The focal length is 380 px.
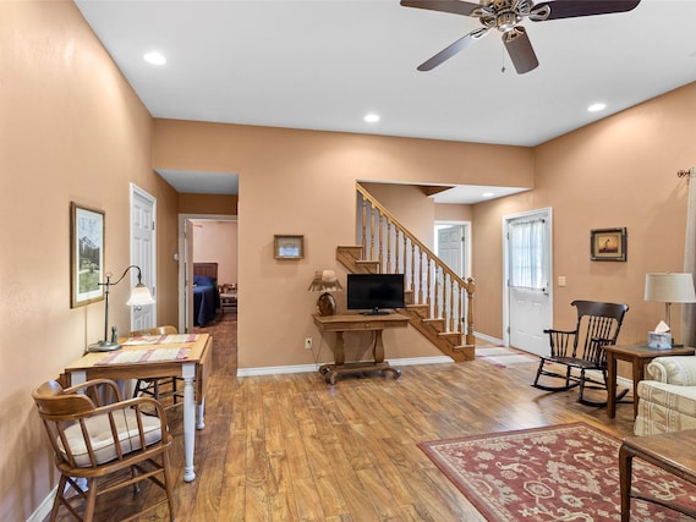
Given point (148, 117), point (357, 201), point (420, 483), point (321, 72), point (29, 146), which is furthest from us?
point (357, 201)

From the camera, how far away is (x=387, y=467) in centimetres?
253

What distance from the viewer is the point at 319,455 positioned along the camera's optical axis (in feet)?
8.89

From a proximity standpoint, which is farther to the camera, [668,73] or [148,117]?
[148,117]

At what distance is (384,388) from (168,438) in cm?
252

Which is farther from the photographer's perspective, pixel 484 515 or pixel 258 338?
pixel 258 338

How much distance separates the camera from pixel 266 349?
4.64 m

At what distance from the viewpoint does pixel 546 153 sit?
5304mm

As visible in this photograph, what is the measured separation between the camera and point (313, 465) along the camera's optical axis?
2581 millimetres

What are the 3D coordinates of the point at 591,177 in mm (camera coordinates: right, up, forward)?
(2924, 999, 4587)

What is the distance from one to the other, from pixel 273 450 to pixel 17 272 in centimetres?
191

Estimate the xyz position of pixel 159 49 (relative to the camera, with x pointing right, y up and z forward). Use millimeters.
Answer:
(-1468, 1652, 3021)

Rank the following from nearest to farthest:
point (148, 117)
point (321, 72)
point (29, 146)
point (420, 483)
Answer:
point (29, 146) → point (420, 483) → point (321, 72) → point (148, 117)

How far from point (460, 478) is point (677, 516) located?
3.59 feet

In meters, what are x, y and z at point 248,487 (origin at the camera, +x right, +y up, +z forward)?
(-0.60, -1.36, 2.33)

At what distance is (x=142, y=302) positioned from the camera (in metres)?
2.61

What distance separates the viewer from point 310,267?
187 inches

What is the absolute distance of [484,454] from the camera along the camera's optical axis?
2.67 meters

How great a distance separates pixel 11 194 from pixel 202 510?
1868mm

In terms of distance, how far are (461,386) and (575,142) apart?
132 inches

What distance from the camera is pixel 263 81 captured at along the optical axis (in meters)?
3.54

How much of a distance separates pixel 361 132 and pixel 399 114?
0.72m

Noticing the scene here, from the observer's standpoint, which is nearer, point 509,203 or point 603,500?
point 603,500
